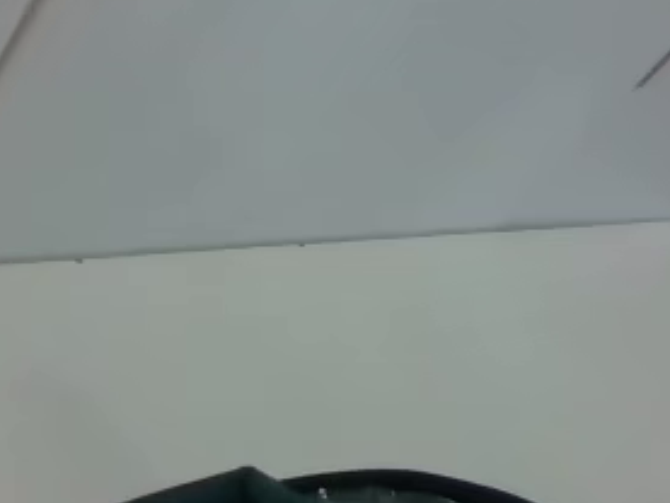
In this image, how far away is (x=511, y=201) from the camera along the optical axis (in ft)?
2.462

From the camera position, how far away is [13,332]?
0.514 m

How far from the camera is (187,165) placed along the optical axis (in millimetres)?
549

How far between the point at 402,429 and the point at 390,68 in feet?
0.489

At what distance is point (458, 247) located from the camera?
2.430 ft

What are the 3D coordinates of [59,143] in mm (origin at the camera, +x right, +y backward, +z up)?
(-92, -493, 36)

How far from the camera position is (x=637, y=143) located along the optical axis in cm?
77.8

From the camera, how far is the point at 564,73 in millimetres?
660

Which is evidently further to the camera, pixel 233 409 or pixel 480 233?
pixel 480 233

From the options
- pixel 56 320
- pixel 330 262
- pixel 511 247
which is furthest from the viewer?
pixel 511 247

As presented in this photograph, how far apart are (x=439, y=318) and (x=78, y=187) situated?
0.224 meters

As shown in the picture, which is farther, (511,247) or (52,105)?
(511,247)

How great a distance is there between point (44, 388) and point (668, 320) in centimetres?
42.8

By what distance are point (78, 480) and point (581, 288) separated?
1.237 ft

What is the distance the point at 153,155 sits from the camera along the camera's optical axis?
53.2 cm

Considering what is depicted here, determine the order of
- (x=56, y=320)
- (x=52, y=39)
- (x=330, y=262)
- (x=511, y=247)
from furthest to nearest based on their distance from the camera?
(x=511, y=247)
(x=330, y=262)
(x=56, y=320)
(x=52, y=39)

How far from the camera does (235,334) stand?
1.930 ft

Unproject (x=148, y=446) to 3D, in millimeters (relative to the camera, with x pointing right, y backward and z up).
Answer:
(-66, -515, -69)

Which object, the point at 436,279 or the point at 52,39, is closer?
the point at 52,39

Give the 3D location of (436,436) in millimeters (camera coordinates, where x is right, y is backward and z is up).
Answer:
(43, -622, -78)

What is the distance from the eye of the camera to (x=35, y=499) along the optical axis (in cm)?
46.7

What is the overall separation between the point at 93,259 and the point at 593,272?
13.31 inches

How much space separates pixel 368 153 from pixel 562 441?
0.167 m
